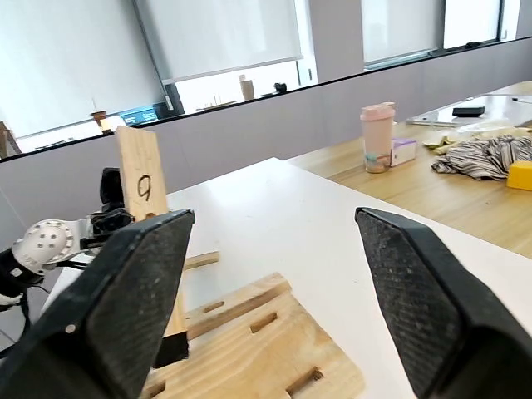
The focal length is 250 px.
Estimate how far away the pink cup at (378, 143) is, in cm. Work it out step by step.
True span ≈ 18.3 cm
Opposite edges: (378, 105), (378, 172)
Span in the image = 172 - 105 = 67 px
Depth = focal length * true span / span in the image = 250 * 18.3 / 67 = 68.3 cm
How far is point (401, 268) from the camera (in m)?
0.069
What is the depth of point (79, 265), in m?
0.390
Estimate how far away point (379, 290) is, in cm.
8.4
